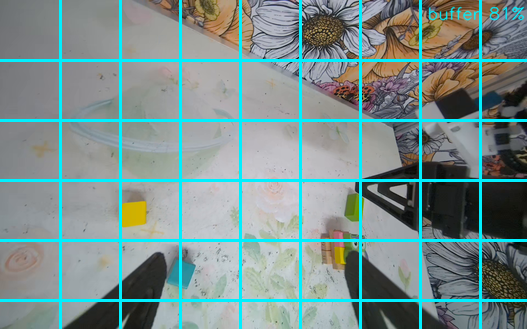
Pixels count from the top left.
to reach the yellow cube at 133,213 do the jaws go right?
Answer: no
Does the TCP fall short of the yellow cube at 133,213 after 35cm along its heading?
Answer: no
